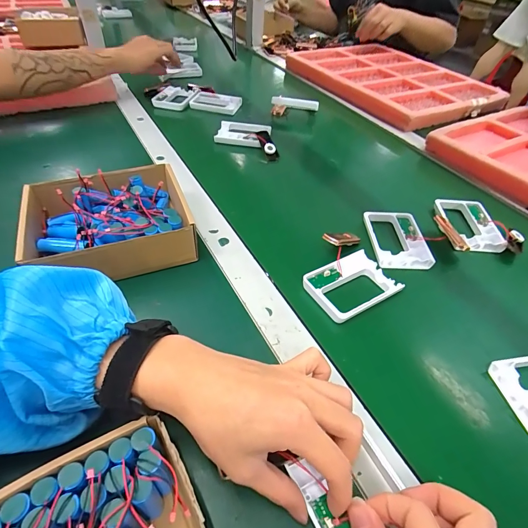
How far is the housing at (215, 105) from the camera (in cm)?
72.6
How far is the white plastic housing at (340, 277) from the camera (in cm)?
38.5
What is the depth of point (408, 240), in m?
0.443
